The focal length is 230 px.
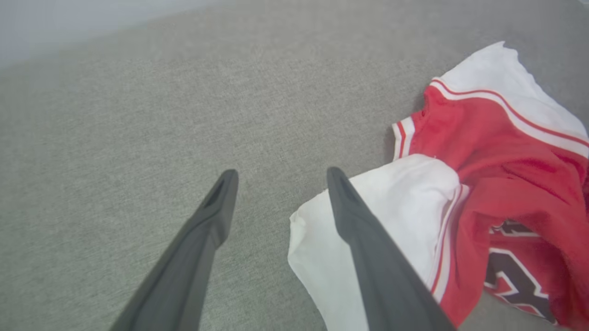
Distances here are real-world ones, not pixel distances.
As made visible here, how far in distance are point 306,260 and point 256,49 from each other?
22.2 centimetres

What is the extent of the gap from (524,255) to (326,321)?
14.5 cm

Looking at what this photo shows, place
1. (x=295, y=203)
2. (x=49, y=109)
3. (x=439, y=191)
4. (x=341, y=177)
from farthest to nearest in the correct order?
(x=49, y=109), (x=295, y=203), (x=439, y=191), (x=341, y=177)

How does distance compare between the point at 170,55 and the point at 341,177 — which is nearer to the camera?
the point at 341,177

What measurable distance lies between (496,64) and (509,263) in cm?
22.4

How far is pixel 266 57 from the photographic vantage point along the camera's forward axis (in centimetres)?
24.5

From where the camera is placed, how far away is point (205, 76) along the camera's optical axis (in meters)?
0.232

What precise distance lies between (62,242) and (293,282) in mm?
183

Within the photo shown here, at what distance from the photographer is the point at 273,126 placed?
209 millimetres

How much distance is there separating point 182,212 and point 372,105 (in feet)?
0.649

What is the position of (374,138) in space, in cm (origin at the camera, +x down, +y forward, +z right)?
(-1.9, 20.8, 7.6)

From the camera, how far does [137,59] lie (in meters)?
0.247

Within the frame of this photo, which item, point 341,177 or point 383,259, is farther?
point 341,177

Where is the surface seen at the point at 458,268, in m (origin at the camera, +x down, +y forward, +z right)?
(0.073, 0.143, 0.109)

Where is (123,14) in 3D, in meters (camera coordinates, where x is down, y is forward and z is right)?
(-0.224, 0.332, -0.262)

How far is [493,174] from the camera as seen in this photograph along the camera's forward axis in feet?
0.533

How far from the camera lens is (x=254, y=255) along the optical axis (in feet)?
0.551

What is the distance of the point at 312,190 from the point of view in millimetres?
187

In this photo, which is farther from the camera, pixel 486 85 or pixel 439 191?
pixel 486 85

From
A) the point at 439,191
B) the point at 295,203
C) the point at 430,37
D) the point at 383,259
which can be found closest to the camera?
the point at 383,259

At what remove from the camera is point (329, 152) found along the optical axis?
20.0 cm

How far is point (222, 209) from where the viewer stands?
78mm

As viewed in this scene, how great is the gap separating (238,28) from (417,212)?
0.273 m
